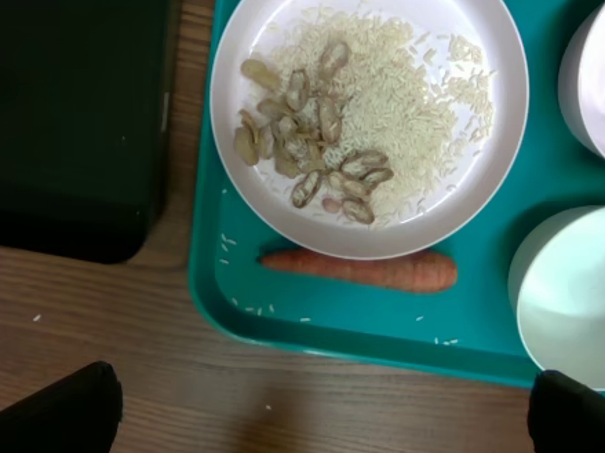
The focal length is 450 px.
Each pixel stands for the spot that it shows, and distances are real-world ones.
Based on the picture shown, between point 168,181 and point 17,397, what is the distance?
0.212 meters

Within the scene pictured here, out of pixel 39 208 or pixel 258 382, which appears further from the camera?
pixel 258 382

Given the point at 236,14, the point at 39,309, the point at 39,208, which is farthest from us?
the point at 39,309

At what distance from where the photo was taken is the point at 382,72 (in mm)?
264

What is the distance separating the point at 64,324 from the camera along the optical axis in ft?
1.089

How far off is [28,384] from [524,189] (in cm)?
38.6

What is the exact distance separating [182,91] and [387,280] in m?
0.176

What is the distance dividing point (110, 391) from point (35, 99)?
0.857ft

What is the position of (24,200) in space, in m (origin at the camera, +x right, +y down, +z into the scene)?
(-0.185, -0.017, 0.307)

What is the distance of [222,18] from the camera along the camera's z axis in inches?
10.26

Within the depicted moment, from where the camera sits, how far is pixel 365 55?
0.866 feet

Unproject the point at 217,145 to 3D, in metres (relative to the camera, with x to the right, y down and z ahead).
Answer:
(-0.051, -0.048, 0.271)

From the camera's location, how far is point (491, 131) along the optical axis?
0.897 ft

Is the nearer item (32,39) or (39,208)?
(32,39)

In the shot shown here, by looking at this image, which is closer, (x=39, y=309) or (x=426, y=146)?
(x=426, y=146)

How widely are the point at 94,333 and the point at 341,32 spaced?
0.883 feet

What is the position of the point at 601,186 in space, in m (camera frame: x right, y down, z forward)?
(0.197, -0.026, 0.283)

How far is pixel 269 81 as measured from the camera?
0.270m

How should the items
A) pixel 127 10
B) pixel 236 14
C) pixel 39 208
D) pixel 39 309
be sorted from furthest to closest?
pixel 39 309
pixel 39 208
pixel 127 10
pixel 236 14

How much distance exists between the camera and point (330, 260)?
28.9cm

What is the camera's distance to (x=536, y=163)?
0.923 feet

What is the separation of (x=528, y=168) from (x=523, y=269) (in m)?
0.068

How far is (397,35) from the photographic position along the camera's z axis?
264 mm
